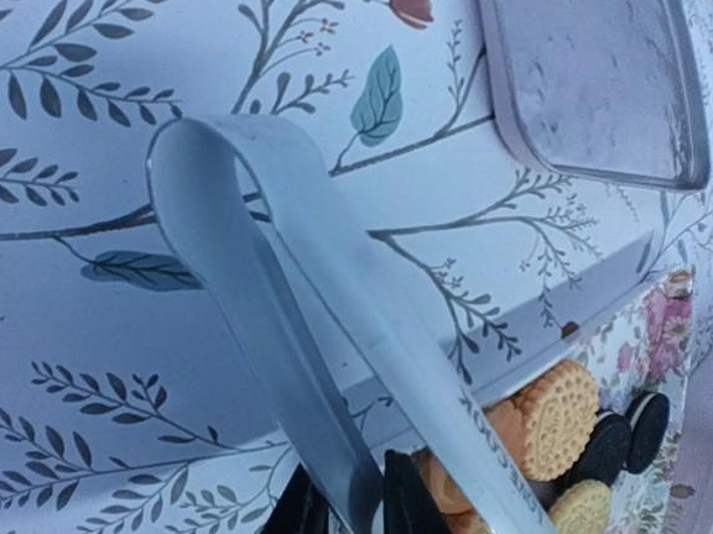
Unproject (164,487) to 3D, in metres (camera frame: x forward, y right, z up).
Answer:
(0.094, -0.051, -0.059)

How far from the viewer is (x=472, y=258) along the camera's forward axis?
5.06 inches

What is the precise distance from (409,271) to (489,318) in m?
0.036

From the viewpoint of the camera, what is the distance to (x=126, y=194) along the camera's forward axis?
0.283 ft

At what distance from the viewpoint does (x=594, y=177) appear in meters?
0.141

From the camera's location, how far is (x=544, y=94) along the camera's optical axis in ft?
0.444

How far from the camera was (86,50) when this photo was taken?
77mm

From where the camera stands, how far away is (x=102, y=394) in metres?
0.087

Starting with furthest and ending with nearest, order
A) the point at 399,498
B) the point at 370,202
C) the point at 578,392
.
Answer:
the point at 578,392 > the point at 370,202 > the point at 399,498

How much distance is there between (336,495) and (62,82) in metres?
0.109

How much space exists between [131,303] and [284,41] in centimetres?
7.6

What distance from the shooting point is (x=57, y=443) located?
0.082 meters

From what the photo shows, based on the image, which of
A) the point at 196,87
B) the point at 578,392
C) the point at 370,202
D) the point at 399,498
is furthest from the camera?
the point at 578,392

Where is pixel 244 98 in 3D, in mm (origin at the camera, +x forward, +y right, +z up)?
(95, -27, 41)

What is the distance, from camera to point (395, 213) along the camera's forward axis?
4.55 inches

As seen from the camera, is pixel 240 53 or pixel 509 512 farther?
pixel 240 53

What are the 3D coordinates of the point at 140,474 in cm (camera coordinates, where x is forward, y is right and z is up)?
(9.2, -5.6, -5.5)

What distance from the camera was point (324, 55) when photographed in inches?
4.04

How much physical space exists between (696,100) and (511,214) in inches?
7.45

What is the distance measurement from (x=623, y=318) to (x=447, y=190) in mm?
117

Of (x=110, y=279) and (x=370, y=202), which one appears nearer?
(x=110, y=279)

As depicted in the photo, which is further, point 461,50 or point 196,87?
point 461,50

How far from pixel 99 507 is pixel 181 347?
5.4 centimetres
